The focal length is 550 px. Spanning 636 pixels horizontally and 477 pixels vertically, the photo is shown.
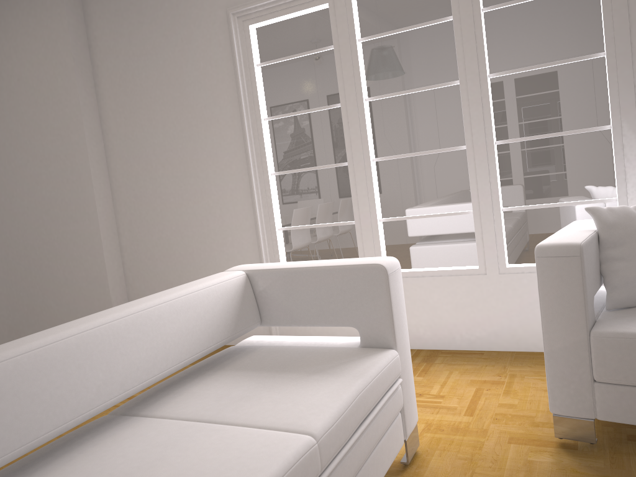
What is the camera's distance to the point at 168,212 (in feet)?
14.7

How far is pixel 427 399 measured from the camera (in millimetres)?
2888

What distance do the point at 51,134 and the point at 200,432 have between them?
3924 mm

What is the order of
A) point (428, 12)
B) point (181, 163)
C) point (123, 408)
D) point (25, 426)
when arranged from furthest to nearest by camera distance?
point (181, 163) > point (428, 12) > point (123, 408) > point (25, 426)

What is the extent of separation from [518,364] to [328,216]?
158cm

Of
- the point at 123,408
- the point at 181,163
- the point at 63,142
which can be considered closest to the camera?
the point at 123,408

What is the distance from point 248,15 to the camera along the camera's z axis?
3.94 meters

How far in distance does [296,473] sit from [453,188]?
8.13 feet

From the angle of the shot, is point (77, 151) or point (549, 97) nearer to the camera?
point (549, 97)

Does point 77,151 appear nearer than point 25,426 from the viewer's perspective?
No

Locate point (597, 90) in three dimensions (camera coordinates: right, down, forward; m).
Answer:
(1.58, -0.77, 3.10)

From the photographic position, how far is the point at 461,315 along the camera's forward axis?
3.55 m

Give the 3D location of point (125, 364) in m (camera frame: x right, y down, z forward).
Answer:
(-0.61, 0.43, 1.73)

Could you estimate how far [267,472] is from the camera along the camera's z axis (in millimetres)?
1318

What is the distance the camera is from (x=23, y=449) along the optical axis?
1400 millimetres

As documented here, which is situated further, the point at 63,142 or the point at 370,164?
the point at 63,142

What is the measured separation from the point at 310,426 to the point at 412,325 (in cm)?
225

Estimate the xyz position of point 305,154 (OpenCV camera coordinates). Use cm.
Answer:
(-9, -52, 394)

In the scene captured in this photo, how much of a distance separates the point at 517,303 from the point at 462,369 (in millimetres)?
552

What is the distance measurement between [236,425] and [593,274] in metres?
1.57

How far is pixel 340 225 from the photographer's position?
3895 millimetres

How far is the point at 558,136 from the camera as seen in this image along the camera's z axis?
10.6 ft

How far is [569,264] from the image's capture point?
84.5 inches
